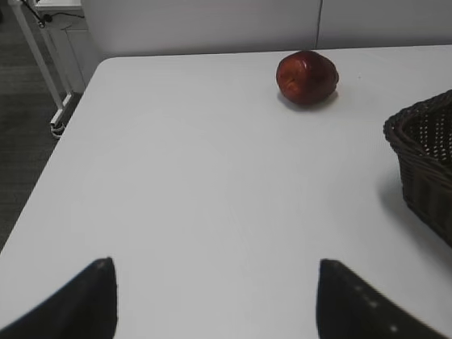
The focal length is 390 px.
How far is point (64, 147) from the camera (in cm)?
55.7
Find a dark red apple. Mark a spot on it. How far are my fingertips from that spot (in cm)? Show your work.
Where the fingertips would meet: pixel (216, 289), depth ≈ 12.0 cm
Dark red apple: pixel (307, 78), depth ≈ 53.2 cm
Ahead = object depth - fingertip depth = 53.2 - 12.0 = 41.2 cm
Right of the fingertips ≈ 12.9 cm
Down from the fingertips ≈ -17.1 cm
Straight-line distance = sqrt(ahead^2 + right^2 + down^2) = sqrt(41.2^2 + 12.9^2 + (-17.1)^2) = 46.4 cm
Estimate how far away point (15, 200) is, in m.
1.455
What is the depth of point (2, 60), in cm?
217.1
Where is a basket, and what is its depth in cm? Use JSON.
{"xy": [433, 161], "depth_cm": 35.4}
